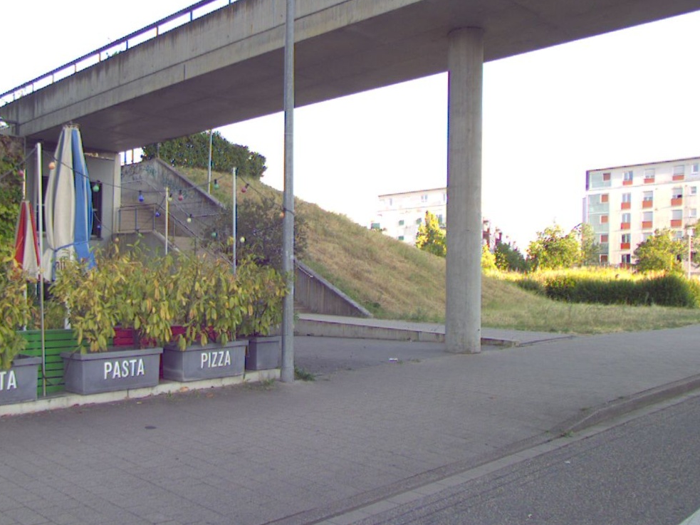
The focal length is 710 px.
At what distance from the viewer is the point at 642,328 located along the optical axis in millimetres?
18840

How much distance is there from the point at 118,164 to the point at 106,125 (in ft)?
29.9

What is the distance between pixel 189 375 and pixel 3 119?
16124 mm

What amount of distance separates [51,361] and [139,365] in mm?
934

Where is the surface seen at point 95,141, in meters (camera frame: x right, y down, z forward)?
(-8.12, -3.74, 21.62)

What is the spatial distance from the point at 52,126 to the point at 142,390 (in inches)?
570

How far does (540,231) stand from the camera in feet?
251

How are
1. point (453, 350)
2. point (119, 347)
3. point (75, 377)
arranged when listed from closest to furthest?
point (75, 377)
point (119, 347)
point (453, 350)

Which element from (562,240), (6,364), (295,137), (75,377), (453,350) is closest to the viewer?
(6,364)

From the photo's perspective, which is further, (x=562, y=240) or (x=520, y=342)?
(x=562, y=240)

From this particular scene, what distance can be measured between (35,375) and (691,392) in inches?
313

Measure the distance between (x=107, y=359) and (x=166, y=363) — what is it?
113cm

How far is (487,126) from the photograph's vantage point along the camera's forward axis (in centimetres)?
1319

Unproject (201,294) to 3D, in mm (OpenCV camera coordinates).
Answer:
(-1781, 368, 8280)

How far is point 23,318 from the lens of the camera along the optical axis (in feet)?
20.9

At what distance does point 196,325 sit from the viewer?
8.25 m

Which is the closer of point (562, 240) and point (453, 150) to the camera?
point (453, 150)

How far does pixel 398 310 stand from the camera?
20413mm

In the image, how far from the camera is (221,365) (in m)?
8.28

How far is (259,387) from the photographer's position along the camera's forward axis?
26.9ft

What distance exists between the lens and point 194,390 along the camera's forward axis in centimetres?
788

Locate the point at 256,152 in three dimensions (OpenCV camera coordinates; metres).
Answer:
(-4.23, -4.74, 31.54)

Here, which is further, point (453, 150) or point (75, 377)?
point (453, 150)
